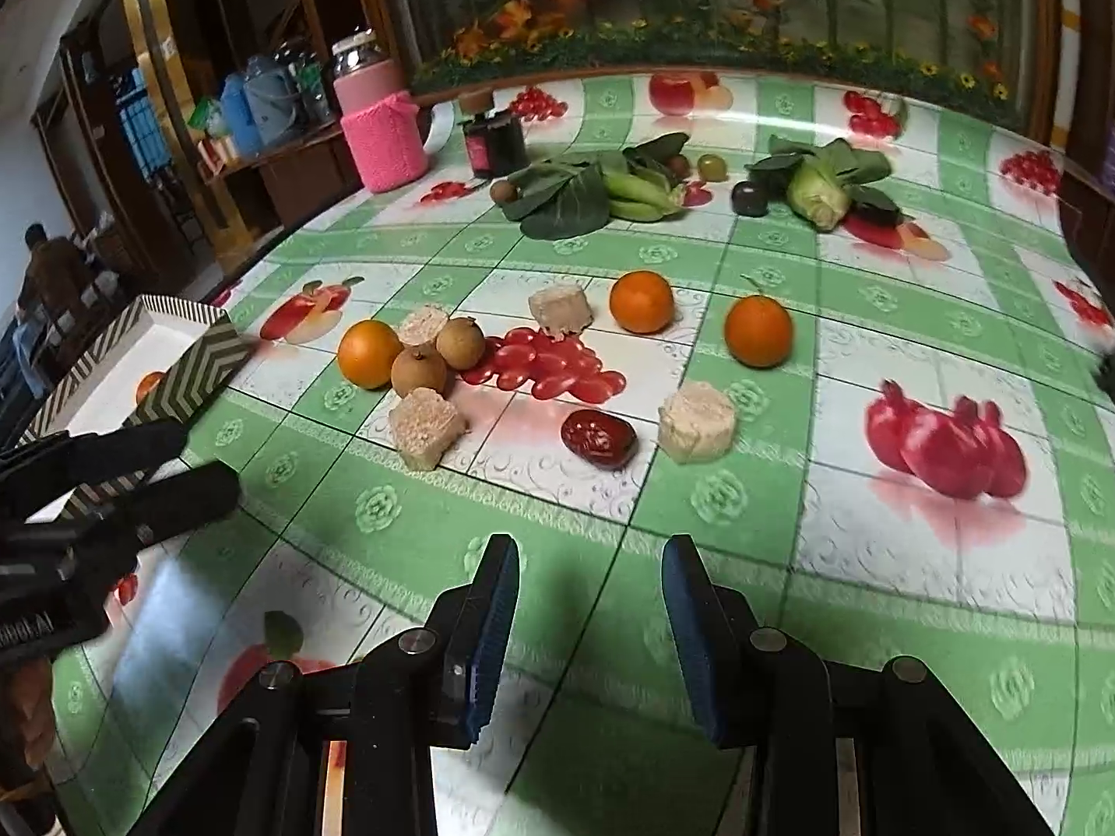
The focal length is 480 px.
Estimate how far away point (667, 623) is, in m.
0.14
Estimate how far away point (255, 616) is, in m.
0.15
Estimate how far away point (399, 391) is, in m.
0.20
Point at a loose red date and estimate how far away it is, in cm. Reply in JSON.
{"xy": [599, 438], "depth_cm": 17.1}
